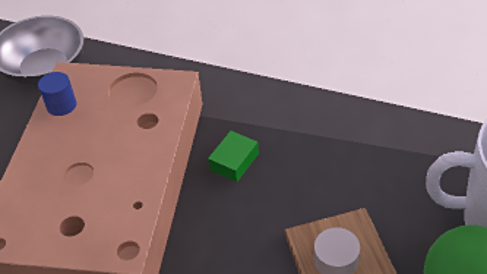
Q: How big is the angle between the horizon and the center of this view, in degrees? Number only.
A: 48
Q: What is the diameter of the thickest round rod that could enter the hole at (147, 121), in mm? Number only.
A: 17
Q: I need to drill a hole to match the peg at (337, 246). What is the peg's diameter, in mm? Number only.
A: 33
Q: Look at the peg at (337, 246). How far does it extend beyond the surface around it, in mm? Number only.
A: 17
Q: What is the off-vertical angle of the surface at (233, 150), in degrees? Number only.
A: 90
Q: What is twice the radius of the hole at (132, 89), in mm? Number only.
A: 41
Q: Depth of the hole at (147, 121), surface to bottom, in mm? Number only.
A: 10
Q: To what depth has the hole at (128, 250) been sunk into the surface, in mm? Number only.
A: 6
